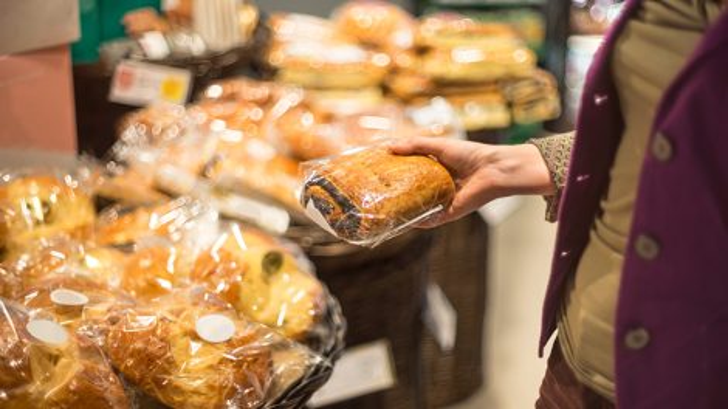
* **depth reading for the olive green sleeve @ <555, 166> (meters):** 1.4
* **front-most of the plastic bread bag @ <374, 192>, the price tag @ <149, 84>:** plastic bread bag
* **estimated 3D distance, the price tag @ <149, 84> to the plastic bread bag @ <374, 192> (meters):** 0.8
